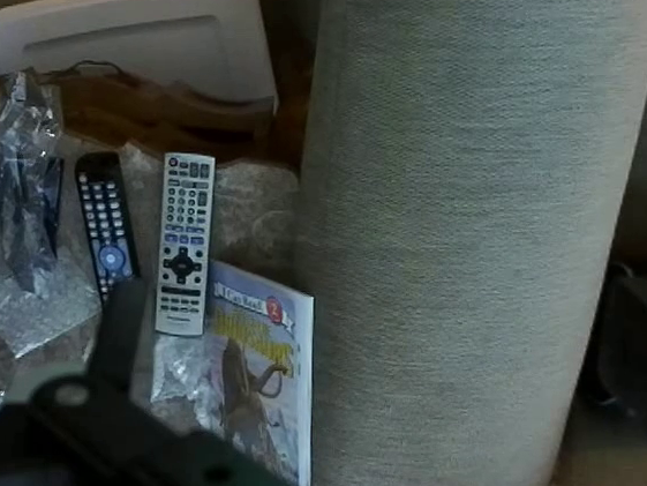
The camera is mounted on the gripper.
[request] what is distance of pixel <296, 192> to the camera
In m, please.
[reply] 0.842
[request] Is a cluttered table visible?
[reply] yes
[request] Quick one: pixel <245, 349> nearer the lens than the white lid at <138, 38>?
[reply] yes
